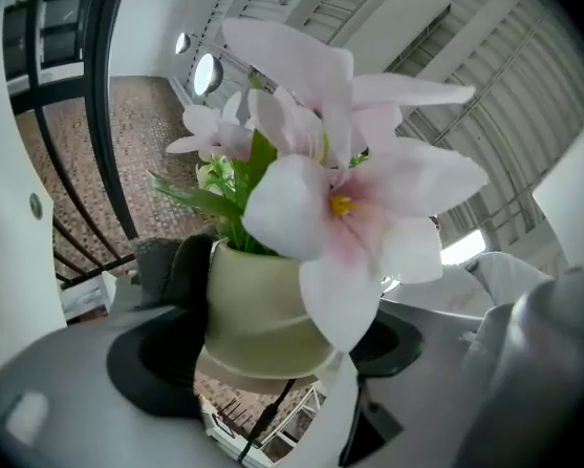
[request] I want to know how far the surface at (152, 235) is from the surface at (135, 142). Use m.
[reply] 1.73
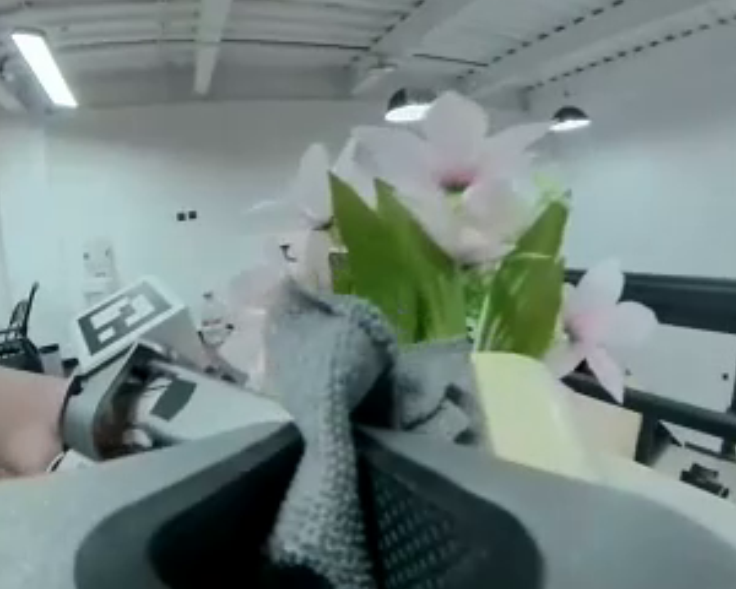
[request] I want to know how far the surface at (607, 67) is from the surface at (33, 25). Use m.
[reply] 6.96
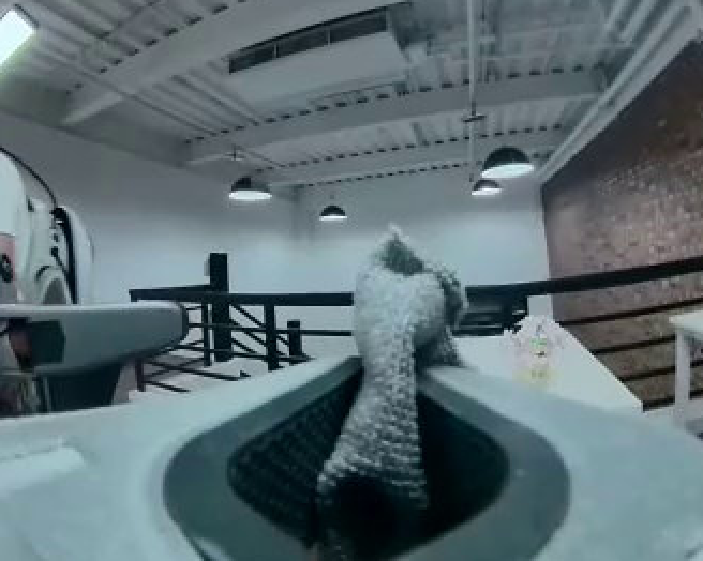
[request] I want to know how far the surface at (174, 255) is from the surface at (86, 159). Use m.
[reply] 1.82
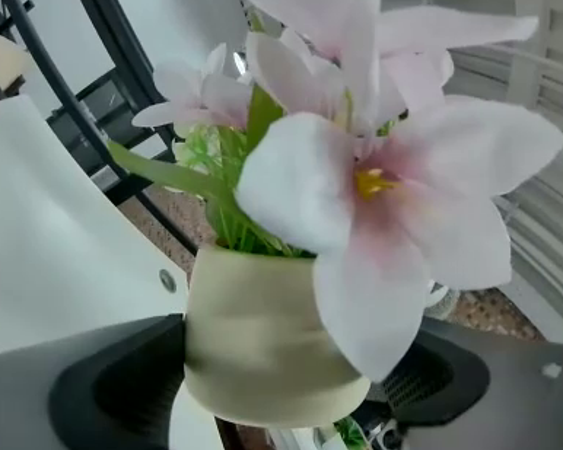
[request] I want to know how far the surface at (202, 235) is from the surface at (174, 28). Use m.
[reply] 4.72
